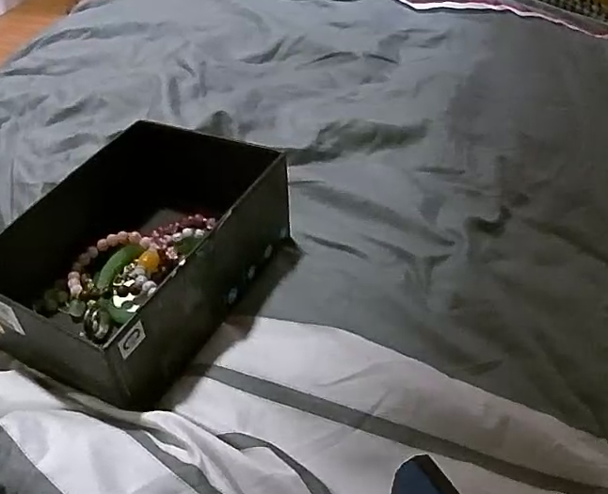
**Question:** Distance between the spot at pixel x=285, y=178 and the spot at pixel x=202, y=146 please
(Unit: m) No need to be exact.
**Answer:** 0.06

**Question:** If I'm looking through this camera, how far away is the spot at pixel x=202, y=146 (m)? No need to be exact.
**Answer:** 0.38

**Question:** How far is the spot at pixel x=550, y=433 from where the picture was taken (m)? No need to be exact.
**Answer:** 0.30

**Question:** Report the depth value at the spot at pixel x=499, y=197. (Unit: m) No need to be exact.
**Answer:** 0.43

